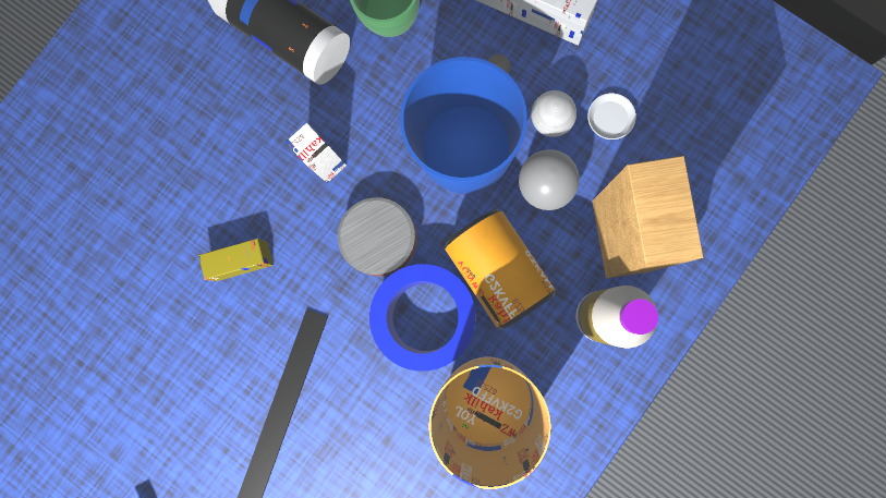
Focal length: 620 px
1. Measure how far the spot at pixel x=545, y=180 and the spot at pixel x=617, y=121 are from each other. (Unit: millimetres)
136 mm
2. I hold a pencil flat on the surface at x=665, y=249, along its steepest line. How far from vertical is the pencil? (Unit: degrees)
90°
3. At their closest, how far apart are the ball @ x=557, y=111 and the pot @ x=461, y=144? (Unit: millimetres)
23 mm
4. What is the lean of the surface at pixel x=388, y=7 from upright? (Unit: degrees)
90°
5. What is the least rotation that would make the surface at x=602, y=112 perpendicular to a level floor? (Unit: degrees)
89°
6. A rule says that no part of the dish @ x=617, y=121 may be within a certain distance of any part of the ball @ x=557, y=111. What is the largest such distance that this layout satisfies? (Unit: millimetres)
19 mm
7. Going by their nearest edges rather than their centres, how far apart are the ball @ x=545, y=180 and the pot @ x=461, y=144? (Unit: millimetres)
13 mm
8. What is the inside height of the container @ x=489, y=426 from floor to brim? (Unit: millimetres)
160 mm
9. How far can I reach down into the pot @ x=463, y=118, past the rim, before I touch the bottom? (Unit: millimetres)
108 mm
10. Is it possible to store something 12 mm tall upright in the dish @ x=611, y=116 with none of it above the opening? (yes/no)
No
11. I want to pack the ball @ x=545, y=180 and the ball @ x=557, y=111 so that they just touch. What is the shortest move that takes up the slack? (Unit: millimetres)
19 mm
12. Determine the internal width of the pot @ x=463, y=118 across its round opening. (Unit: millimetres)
117 mm
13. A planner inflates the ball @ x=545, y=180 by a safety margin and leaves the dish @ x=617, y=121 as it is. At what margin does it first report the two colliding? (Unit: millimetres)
52 mm
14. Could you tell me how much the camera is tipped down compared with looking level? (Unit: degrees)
83°
